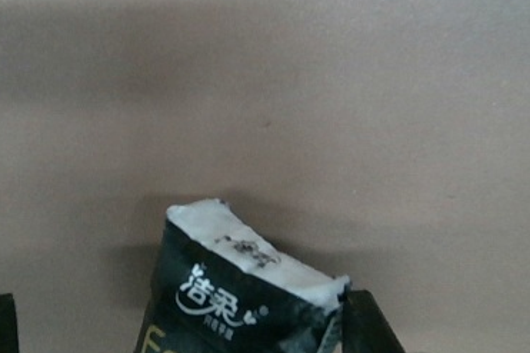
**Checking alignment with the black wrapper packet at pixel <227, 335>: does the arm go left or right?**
Right

